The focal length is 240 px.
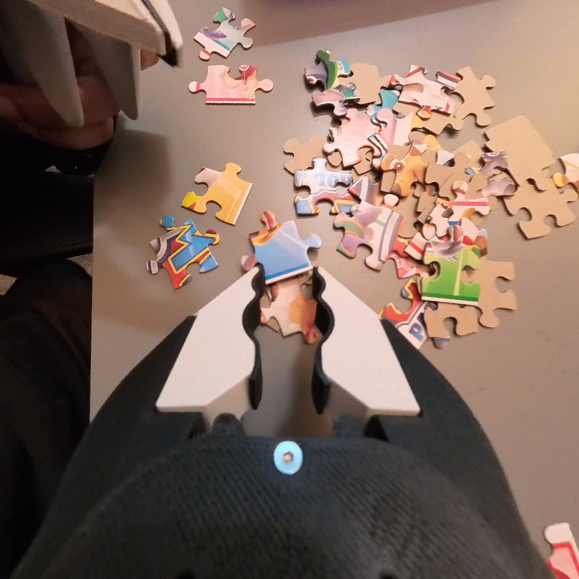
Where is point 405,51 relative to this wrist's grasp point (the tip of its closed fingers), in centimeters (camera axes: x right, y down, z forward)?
(9.2, -17.4, 4.0)

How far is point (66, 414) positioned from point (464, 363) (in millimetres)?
284

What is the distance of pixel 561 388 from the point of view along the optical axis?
0.484ft

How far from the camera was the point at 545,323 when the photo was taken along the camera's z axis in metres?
0.15

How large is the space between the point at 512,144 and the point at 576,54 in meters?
0.10

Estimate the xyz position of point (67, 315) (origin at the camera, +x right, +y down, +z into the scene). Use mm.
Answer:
(-222, 26, 243)

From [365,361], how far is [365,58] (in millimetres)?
238

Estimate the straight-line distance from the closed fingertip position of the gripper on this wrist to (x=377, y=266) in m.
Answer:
0.06

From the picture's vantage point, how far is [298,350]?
0.15 m

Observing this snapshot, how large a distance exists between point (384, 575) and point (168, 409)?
5.4cm

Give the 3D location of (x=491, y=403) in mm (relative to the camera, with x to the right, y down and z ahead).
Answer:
(121, 69, 146)

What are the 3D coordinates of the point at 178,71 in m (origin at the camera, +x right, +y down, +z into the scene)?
(-0.087, -0.171, 0.190)

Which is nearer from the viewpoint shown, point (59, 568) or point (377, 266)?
point (59, 568)

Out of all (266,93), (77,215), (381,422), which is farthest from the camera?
(77,215)

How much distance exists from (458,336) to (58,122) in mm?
262

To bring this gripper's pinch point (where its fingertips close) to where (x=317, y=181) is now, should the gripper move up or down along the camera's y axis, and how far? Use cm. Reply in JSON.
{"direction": "up", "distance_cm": 6.1}

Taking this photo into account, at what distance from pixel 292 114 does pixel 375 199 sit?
91 millimetres

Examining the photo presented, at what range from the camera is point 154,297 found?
15.9 centimetres

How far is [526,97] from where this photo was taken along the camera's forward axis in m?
0.18

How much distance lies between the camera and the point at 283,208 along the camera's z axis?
17.0 cm

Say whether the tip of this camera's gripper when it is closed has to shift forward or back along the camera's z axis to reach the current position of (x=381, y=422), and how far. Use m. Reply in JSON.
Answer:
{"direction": "back", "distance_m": 0.092}

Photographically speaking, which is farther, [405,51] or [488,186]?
[405,51]

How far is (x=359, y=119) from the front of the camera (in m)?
0.18

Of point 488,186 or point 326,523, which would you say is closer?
point 326,523

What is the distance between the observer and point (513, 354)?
152 mm

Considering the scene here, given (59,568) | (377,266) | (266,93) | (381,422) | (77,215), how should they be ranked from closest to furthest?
1. (59,568)
2. (381,422)
3. (377,266)
4. (266,93)
5. (77,215)

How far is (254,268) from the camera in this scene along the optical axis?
12.7cm
